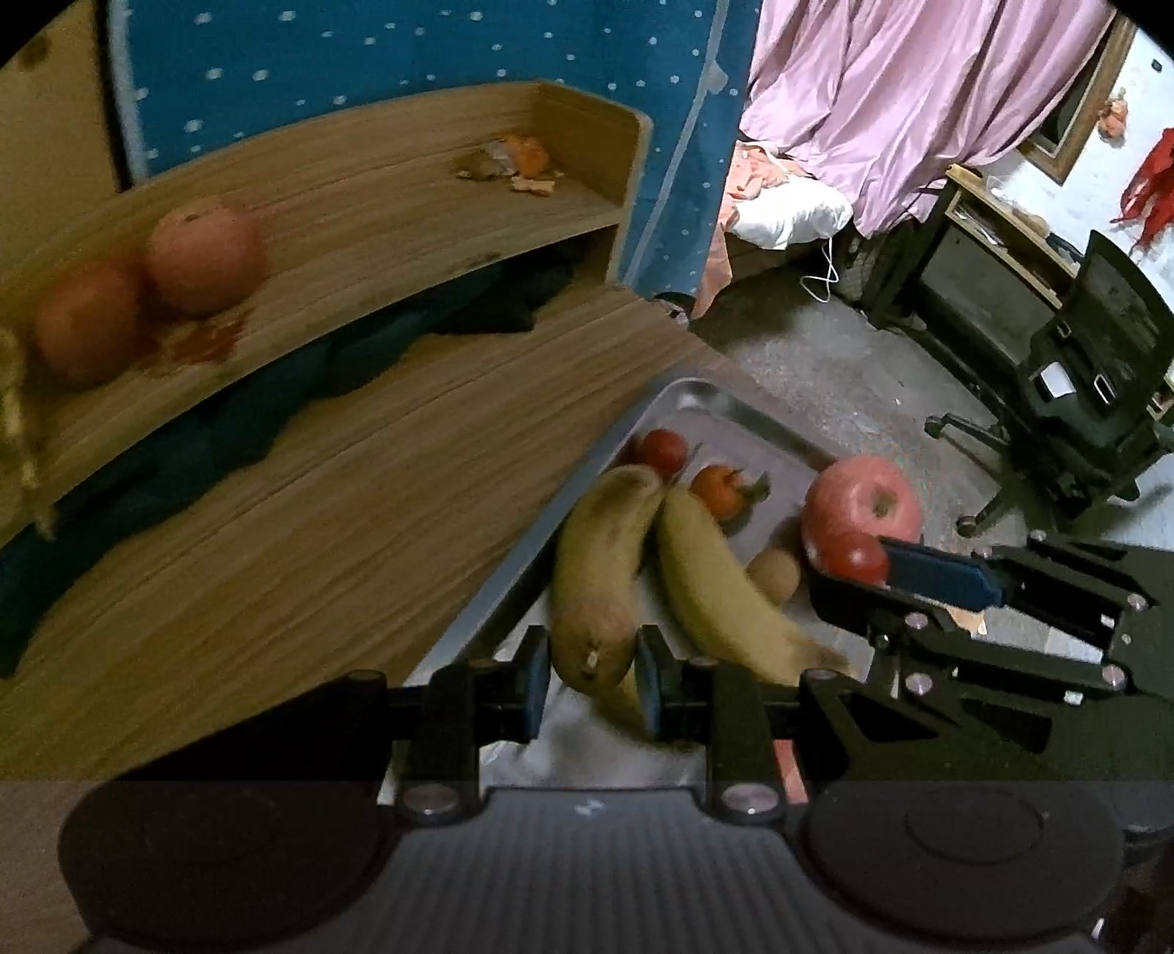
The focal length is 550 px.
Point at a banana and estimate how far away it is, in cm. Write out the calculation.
Location: (601, 544)
Endpoints: (554, 569), (634, 583)
Apparent size = sqrt((634 - 554)^2 + (583 - 569)^2) = 81 px
Physical size: about 3.4 cm
Distance from the camera = focal length * physical size / apparent size = 550 * 3.4 / 81 = 23.1 cm
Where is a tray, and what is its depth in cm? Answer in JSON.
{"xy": [577, 750], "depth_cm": 21.1}
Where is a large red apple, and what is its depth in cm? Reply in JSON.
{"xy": [866, 494], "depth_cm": 24.8}
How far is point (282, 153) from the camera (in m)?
0.227
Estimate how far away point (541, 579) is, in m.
0.246
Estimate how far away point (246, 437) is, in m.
0.242
